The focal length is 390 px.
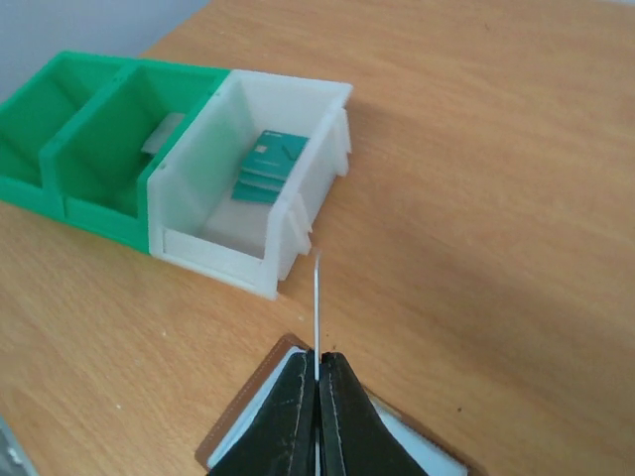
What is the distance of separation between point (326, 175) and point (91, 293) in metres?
0.239

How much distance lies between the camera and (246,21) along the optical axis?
1.836ft

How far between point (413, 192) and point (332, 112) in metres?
0.102

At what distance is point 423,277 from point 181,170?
0.213 metres

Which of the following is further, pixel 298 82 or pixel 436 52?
pixel 436 52

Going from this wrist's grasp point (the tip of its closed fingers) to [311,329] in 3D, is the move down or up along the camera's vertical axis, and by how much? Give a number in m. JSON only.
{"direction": "down", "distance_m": 0.038}

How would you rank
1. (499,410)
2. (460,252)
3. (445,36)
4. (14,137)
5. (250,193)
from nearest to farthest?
(499,410)
(460,252)
(250,193)
(14,137)
(445,36)

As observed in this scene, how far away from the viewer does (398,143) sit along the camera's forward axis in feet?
1.253

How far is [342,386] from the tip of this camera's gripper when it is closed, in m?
0.024

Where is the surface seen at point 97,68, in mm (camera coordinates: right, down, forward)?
(-240, -184, 427)

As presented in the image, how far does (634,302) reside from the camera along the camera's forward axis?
0.871 feet

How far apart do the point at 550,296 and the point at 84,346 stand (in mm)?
369

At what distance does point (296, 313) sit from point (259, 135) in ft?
0.651

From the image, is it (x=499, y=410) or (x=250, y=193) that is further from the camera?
(x=250, y=193)

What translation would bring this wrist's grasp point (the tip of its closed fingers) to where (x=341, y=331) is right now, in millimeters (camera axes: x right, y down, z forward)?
(20, 39, 197)

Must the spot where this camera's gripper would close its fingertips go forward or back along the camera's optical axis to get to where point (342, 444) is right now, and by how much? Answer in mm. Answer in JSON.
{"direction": "back", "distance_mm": 39}

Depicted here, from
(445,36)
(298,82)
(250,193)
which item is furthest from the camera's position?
(445,36)

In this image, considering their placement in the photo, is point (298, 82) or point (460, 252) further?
point (298, 82)

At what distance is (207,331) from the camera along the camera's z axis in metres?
0.312

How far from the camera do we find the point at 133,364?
30.9 centimetres

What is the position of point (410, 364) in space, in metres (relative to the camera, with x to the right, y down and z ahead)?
(0.067, 0.090, 0.271)

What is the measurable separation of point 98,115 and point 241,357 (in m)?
0.269

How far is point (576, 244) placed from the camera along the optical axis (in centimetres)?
29.5

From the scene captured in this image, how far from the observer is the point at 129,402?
0.963 feet

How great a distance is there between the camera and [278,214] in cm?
26.5

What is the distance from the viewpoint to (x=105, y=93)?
37.9 cm

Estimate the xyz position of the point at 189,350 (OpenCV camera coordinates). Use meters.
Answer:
(-0.099, 0.091, 0.307)
